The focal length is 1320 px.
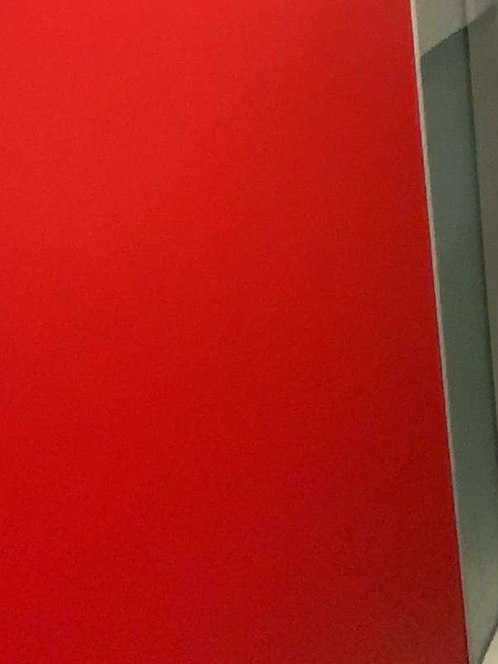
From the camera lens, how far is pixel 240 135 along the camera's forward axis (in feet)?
3.36

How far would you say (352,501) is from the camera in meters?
1.28

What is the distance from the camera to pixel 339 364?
1228 millimetres

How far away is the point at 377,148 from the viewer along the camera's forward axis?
4.22 feet

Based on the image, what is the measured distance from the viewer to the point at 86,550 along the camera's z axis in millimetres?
874

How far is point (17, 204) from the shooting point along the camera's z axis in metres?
0.77

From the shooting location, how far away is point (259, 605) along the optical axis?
1116 mm

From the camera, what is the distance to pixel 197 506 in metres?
1.01

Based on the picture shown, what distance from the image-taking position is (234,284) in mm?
1035
